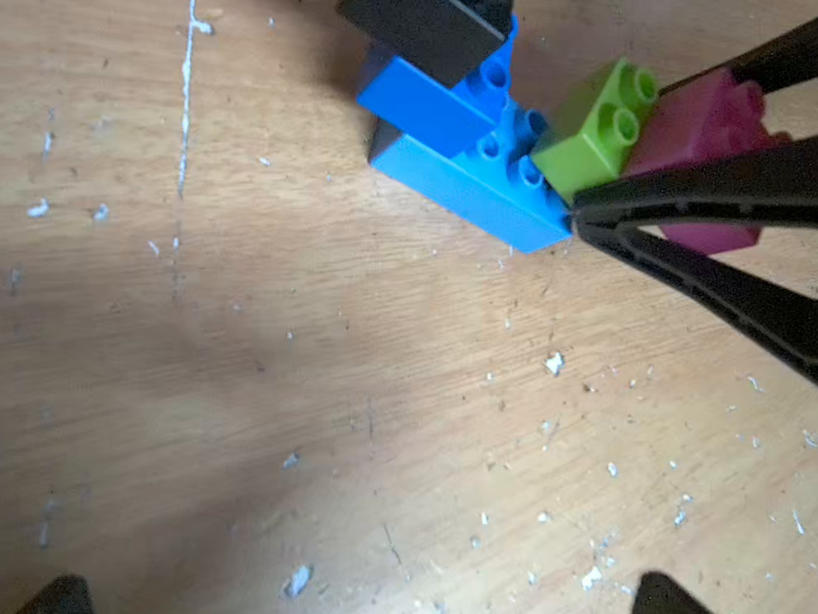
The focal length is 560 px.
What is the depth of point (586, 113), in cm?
15.4
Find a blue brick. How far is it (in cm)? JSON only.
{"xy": [448, 116], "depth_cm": 14.0}
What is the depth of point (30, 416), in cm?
11.0
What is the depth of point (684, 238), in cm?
15.1
